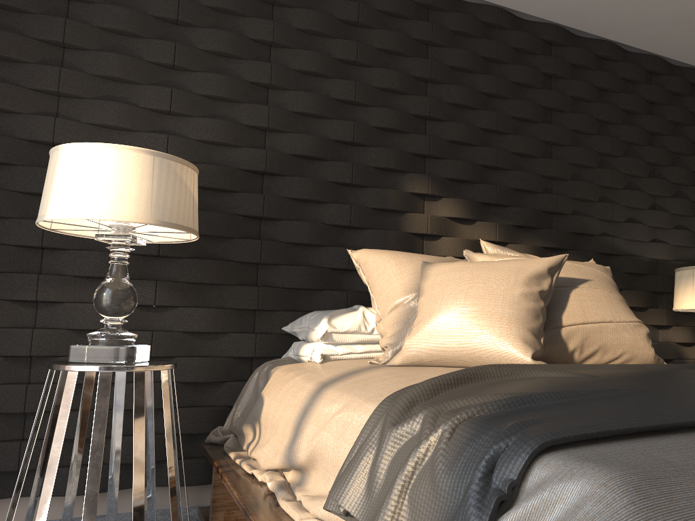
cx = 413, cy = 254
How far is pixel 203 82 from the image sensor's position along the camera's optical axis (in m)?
2.53

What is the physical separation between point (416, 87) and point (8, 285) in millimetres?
1953

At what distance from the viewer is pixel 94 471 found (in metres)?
1.61

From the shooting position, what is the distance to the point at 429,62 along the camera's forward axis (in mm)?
3022

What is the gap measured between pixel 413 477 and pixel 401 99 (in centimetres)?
227

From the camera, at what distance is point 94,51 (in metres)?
2.36

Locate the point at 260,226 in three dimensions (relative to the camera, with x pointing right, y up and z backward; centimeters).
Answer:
(-66, 12, -261)

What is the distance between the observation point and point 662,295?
3.63m

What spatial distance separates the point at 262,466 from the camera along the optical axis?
1.83 meters

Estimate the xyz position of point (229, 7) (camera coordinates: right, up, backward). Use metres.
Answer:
(-0.80, 1.08, -2.59)

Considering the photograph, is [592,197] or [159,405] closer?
[159,405]

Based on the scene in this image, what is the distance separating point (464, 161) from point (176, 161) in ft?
5.18

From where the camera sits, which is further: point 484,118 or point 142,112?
point 484,118

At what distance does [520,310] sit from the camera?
1.77 meters

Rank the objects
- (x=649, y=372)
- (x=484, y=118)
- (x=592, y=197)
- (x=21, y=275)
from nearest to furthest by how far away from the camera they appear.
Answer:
(x=649, y=372) < (x=21, y=275) < (x=484, y=118) < (x=592, y=197)

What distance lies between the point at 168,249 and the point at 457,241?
1.34 meters

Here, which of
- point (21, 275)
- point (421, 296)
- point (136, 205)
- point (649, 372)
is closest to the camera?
point (649, 372)

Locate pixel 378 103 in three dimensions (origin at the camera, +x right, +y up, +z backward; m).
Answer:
(-0.17, 0.73, -2.90)

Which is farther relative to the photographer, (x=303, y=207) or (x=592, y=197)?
(x=592, y=197)

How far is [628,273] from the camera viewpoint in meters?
3.50

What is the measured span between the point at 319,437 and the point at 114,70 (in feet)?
5.75

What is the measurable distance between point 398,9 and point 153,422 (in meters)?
2.18

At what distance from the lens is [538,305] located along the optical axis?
1817 mm
